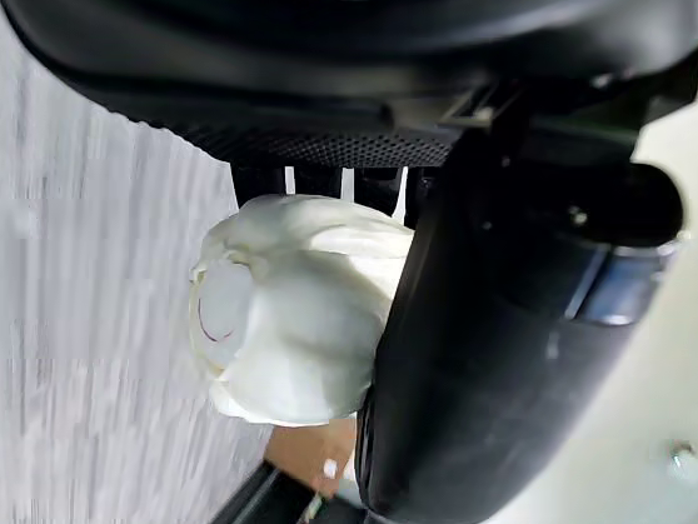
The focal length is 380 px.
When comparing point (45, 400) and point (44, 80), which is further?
point (45, 400)

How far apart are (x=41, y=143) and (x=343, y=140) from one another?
0.908m

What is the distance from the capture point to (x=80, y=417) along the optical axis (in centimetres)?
105.8

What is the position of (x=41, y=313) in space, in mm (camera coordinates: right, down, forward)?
(-693, 116, 848)

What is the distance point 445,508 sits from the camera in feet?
0.242

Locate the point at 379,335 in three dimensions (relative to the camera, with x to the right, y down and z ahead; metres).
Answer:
(0.007, 0.016, 0.082)

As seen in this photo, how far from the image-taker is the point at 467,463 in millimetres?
66

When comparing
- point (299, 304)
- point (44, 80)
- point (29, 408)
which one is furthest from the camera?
point (29, 408)

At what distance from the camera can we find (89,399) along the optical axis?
3.504 ft

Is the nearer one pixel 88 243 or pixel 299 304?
pixel 299 304

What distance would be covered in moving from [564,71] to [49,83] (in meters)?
0.930

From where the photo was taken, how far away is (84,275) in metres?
0.913

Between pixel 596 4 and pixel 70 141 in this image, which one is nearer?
pixel 596 4

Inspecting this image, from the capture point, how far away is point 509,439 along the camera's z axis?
0.062m

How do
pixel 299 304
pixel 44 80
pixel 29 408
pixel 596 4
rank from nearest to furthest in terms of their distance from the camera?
pixel 596 4, pixel 299 304, pixel 44 80, pixel 29 408

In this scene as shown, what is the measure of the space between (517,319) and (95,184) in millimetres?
1015

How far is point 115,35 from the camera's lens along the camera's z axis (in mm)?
49

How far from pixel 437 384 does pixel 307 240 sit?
0.159 ft

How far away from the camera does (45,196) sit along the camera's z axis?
772mm

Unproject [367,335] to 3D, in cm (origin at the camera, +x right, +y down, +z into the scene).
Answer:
(0.4, 1.6, 8.3)

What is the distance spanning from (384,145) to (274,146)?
2.3 centimetres

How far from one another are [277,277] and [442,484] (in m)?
0.054

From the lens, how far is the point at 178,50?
0.163 ft
